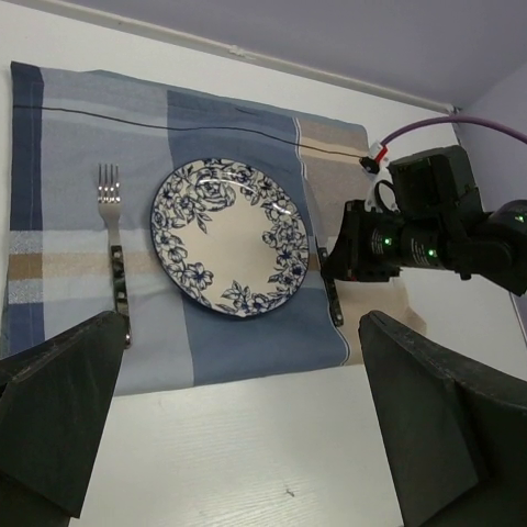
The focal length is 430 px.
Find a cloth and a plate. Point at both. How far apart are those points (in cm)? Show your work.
Cloth: pixel (76, 121), depth ≈ 50.7 cm
Plate: pixel (227, 230), depth ≈ 55.3 cm
Offset in the image plane ≈ 21.7 cm
Depth offset = 55.3 − 50.7 = 4.6 cm
Distance = √(offset in the image plane² + depth offset²) = √(21.7² + 4.6²) = 22.2 cm
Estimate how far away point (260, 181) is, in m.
0.595
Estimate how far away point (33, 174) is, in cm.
46.6
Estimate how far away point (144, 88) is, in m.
0.566
